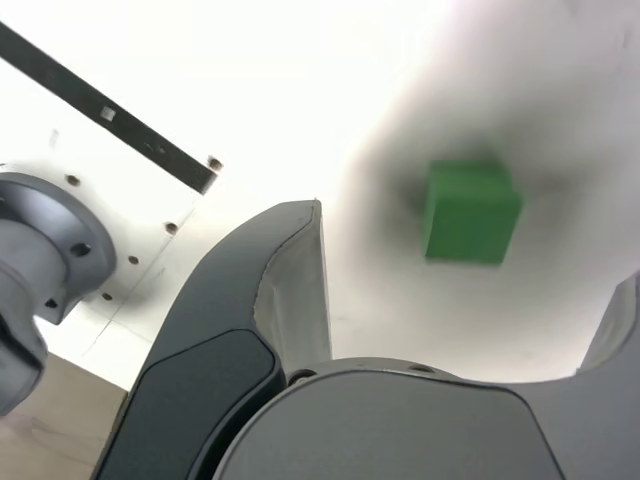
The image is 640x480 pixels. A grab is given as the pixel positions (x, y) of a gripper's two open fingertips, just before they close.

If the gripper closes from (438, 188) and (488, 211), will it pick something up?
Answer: No

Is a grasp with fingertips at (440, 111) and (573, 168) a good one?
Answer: No

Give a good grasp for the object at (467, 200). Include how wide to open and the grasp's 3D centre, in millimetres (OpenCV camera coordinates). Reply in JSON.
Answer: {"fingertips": [[402, 173], [521, 225]], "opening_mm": 75, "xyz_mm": [81, -22, 216]}

